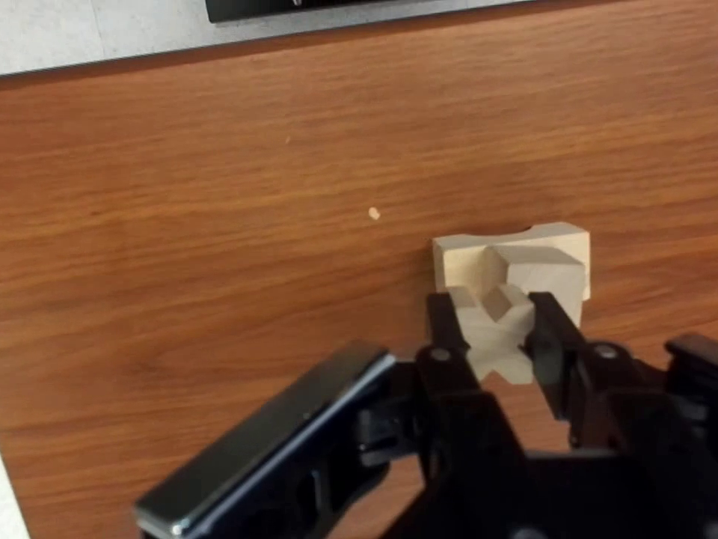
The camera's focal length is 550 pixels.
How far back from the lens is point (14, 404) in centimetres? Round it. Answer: ~26 cm.
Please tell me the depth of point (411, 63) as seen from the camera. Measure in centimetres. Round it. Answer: ~23 cm.
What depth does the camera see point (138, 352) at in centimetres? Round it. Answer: ~26 cm.
